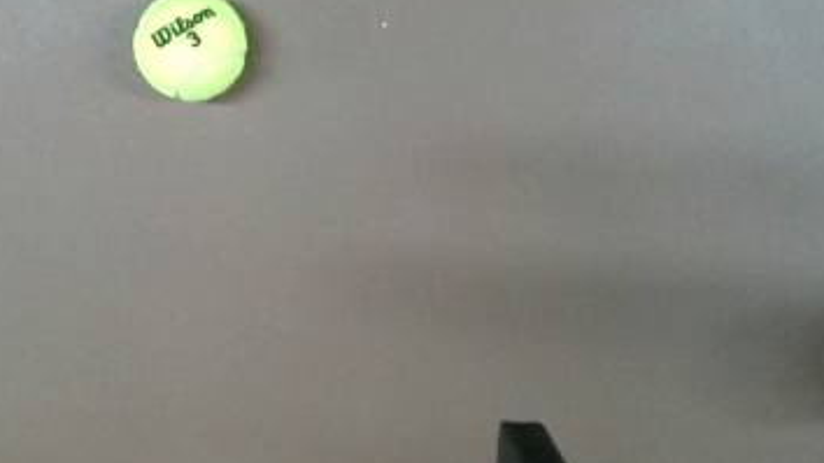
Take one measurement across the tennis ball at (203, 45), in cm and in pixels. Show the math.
Real span: about 6.7 cm
Edges: (133, 45), (245, 45)
Apparent span = 245 - 133 = 112 px
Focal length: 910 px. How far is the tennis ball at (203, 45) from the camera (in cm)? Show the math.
Depth = focal length * real span / apparent span = 910 * 6.7 / 112 = 54.4 cm
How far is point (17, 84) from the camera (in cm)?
59.6
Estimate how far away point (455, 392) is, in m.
0.61
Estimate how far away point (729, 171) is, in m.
0.59
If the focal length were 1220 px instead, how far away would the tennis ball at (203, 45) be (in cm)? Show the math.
Depth = focal length * real span / apparent span = 1220 * 6.7 / 112 = 73.0 cm
